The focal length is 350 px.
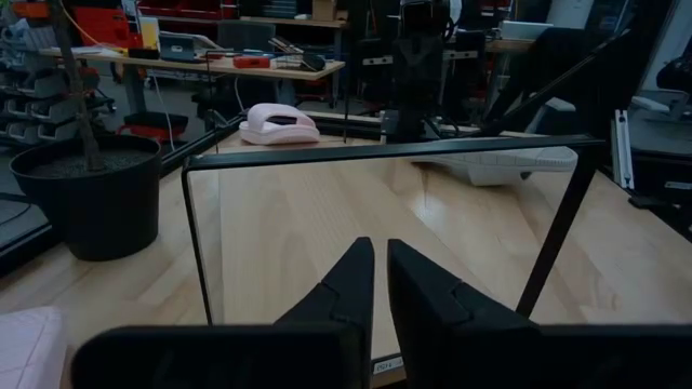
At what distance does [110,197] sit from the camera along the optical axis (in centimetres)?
32.3

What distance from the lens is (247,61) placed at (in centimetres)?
230.8

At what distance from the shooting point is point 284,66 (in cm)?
237.7

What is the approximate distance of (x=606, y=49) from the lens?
0.62m

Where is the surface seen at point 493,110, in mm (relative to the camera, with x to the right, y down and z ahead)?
(1070, -642, 2569)

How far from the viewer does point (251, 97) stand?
2.74 metres

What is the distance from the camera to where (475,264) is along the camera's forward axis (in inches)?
15.52

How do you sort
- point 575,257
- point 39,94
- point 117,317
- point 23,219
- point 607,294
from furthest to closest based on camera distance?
point 39,94
point 23,219
point 575,257
point 607,294
point 117,317

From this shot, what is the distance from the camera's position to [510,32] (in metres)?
2.56

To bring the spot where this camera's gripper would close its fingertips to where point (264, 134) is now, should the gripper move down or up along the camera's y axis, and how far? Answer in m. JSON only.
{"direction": "up", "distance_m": 0.121}

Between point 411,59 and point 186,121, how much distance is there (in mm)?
2997

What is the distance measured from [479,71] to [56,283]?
23.53 inches

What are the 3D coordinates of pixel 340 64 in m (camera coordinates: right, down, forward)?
(-0.063, -1.000, 2.616)

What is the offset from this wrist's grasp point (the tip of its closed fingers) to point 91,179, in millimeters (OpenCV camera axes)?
(-235, -35, 194)

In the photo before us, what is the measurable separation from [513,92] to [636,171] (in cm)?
191.6

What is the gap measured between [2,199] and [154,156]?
285.7 centimetres

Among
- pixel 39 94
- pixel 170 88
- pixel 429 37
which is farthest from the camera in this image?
pixel 170 88

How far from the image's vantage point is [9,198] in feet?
7.54

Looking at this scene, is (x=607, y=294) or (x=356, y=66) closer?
(x=607, y=294)

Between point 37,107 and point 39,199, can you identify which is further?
point 37,107

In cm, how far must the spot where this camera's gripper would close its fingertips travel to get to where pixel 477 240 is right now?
36.3

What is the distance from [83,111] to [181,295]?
0.651 ft

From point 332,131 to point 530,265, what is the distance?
20.14 inches

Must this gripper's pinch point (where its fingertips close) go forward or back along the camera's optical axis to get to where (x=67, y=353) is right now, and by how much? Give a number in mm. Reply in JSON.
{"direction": "forward", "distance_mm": 154}

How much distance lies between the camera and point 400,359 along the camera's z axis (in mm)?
246

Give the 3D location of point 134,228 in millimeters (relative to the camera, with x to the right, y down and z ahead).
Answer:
(-221, 32, 359)

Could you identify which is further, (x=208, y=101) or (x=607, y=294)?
(x=208, y=101)
